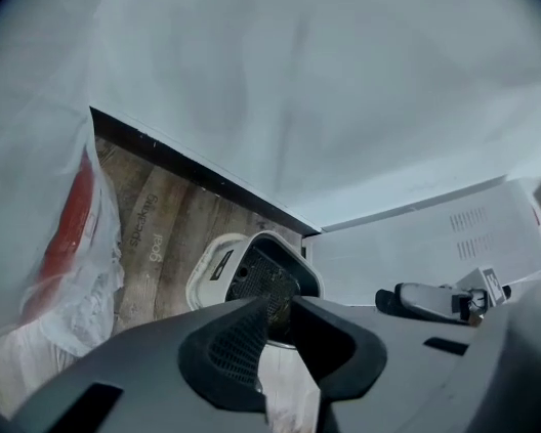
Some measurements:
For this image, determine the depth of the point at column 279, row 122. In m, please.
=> Measured from the camera, the point at column 279, row 122 is 0.228 meters away.
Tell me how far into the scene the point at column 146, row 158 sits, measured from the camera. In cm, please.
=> Looking through the camera, the point at column 146, row 158 is about 27.6 centimeters away.
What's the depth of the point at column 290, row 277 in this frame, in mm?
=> Seen from the camera, the point at column 290, row 277 lies at a depth of 340 millimeters.
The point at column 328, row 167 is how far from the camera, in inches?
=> The point at column 328, row 167 appears at a camera distance of 12.1 inches.
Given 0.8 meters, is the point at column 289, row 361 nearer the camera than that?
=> Yep
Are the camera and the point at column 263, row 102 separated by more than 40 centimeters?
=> Nope
